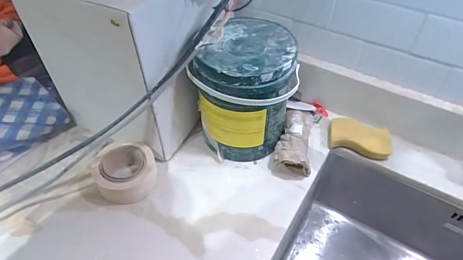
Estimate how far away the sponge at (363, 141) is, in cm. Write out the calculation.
Endpoints: (328, 130), (392, 147)
Physical size ≈ 13.3 cm
Size in the image = √((392 - 328)² + (147 - 130)²) = 66 px
Focal length ≈ 320 px
Depth = focal length · physical size / size in the image = 320 · 13.3 / 66 = 64.5 cm
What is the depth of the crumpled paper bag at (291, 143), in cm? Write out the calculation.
Endpoints: (297, 110), (294, 173)
Physical size ≈ 12.6 cm
Size in the image = √((297 - 294)² + (173 - 110)²) = 63 px
Depth = focal length · physical size / size in the image = 320 · 12.6 / 63 = 64.0 cm
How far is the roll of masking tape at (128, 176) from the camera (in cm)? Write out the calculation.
Endpoints: (90, 172), (157, 172)
Physical size ≈ 12.0 cm
Size in the image = 157 - 90 = 67 px
Depth = focal length · physical size / size in the image = 320 · 12.0 / 67 = 57.3 cm
